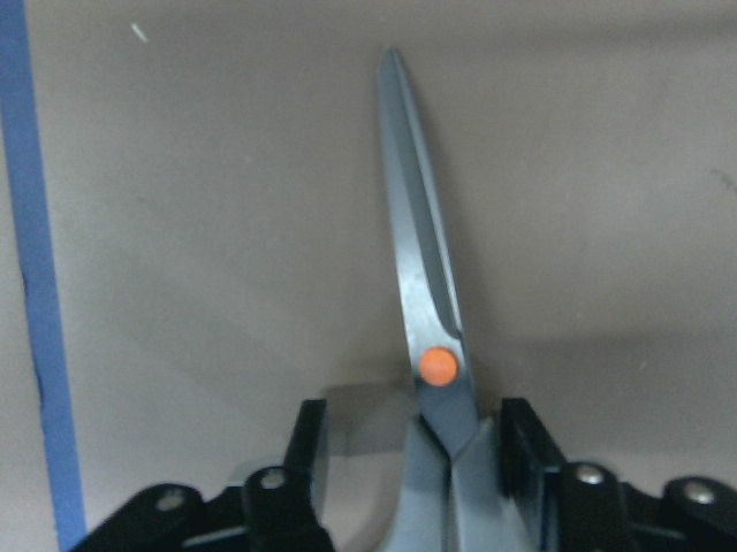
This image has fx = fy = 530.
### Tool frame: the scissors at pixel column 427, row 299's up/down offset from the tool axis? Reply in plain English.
On the wrist cam picture, the scissors at pixel column 427, row 299 are away from where the fingers aim, vertically, by 5.4 cm up.

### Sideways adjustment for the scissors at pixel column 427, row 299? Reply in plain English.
With respect to the gripper tips, the lateral displacement of the scissors at pixel column 427, row 299 is 0.2 cm right.

